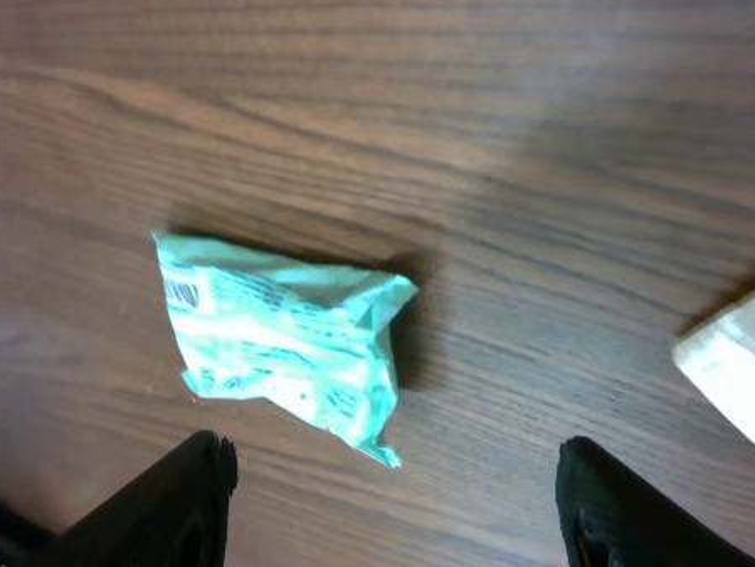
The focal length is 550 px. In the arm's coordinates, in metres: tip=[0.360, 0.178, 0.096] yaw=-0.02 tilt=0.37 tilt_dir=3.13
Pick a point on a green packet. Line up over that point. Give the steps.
Green packet: at (281, 320)
Going straight down, the gripper lands at: (521, 243)
Error right in the image ≈ -0.080 m
Error up in the image ≈ -0.034 m
Image right, in the arm's axes = (cos(yaw), sin(yaw)) = (cos(-0.02), sin(-0.02)) = (1.000, -0.020)
Image up, in the arm's axes = (-sin(yaw), cos(yaw)) = (0.020, 1.000)
Move = error right · image right + error up · image up = -0.080 · (1.000, -0.020) + (-0.034) · (0.020, 1.000) = (-0.081, -0.032) m
Target = tip + move = (0.360, 0.178) + (-0.081, -0.032) = (0.279, 0.146) m
Length of the move = √((-0.081)² + (-0.032)²) = 0.087 m
Lined up before the move (within 0.02 m)? 0.087 ≥ 0.02, so no
